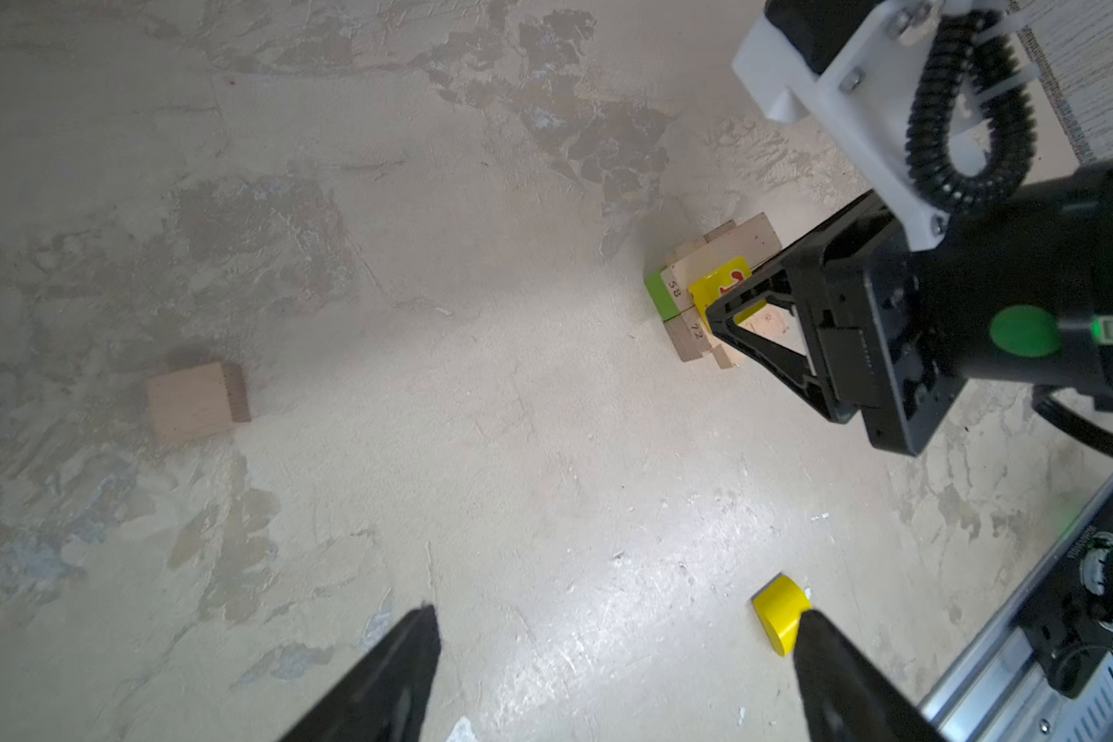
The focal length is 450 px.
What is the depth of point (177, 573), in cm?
21.4
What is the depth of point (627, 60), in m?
0.333
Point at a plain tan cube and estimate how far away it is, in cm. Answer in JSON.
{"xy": [197, 399], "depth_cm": 21.1}
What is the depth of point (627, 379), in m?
0.295
